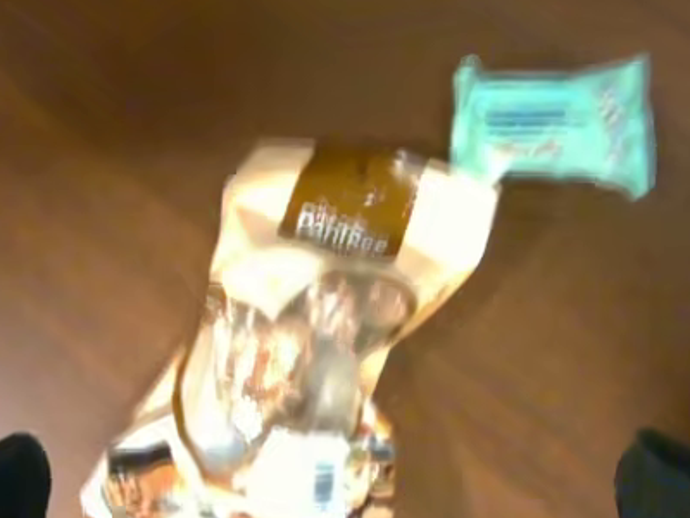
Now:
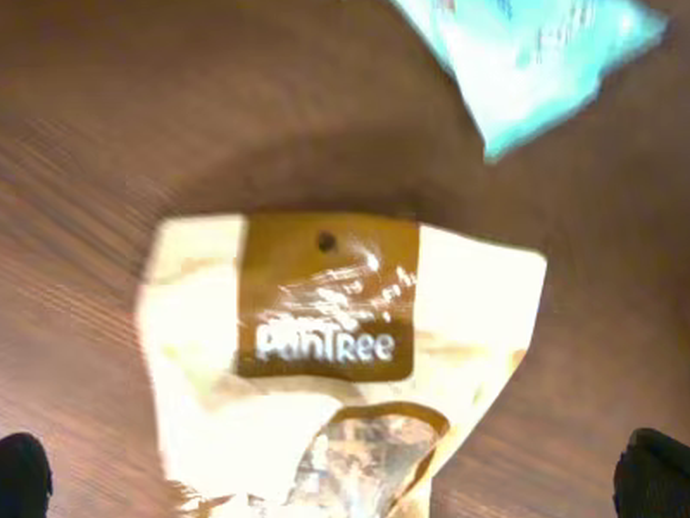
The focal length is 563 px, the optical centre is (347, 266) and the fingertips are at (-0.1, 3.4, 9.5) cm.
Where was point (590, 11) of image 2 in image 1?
[621, 111]
